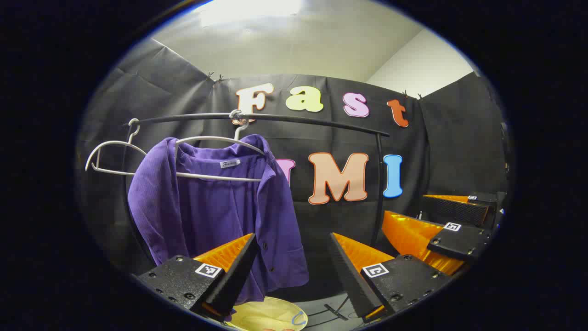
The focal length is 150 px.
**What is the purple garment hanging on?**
A white hanger

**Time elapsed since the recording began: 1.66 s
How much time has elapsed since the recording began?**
1.66 s

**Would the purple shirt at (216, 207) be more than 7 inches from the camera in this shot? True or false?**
True

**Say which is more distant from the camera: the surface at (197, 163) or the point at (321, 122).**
point at (321, 122)

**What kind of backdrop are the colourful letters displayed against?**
They are displayed against a black fabric-like backdrop.

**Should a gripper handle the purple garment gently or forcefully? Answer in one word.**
Gently

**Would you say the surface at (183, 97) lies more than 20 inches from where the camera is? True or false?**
True

